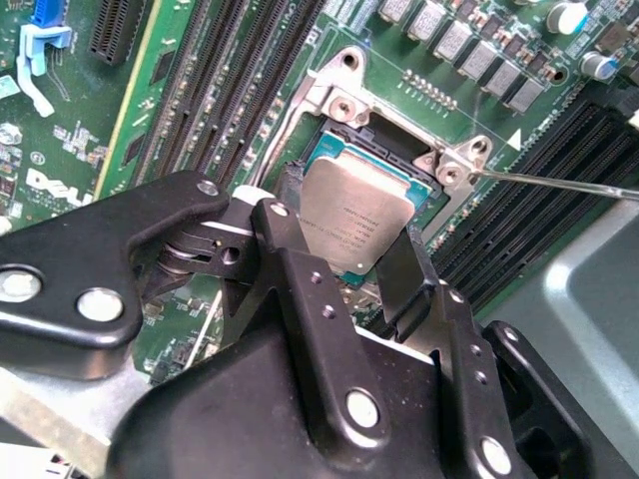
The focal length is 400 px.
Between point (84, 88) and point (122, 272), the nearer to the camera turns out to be point (122, 272).
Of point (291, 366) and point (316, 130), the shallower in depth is point (291, 366).
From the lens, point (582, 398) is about 5 inches away.
